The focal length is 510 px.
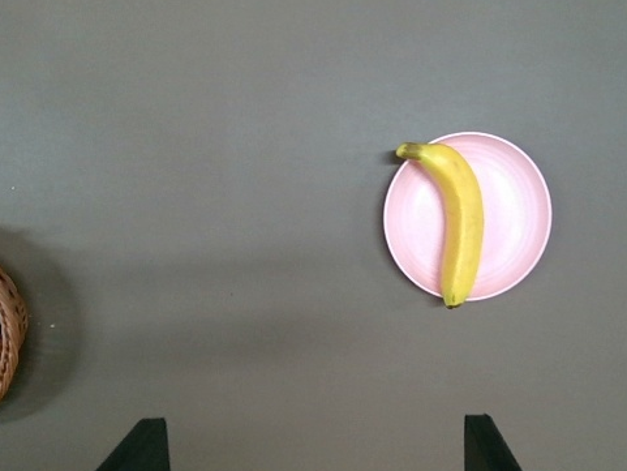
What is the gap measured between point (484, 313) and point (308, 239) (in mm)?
236

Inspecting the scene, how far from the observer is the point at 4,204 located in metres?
0.626

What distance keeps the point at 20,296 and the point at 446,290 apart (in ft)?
1.674

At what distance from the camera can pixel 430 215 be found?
0.593 meters

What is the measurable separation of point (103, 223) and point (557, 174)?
0.549 meters

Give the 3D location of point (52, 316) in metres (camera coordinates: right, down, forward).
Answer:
(-0.318, 0.099, 0.637)

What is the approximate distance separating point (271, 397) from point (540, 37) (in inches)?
21.35

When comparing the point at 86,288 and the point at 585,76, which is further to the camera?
the point at 86,288

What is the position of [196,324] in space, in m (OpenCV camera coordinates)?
(-0.143, 0.109, 0.629)

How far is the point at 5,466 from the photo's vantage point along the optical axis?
659 millimetres

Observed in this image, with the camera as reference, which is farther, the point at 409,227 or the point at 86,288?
the point at 86,288

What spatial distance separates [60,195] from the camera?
0.622m

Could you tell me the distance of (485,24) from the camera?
57.6 cm

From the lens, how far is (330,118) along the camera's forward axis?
23.48 inches

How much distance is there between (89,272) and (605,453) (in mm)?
690

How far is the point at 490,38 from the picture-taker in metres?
0.577

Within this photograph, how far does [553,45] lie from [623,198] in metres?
0.204

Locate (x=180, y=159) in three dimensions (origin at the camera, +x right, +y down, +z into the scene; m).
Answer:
(-0.156, -0.089, 0.610)

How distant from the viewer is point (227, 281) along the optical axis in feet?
2.040

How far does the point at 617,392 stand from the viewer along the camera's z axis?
610 mm
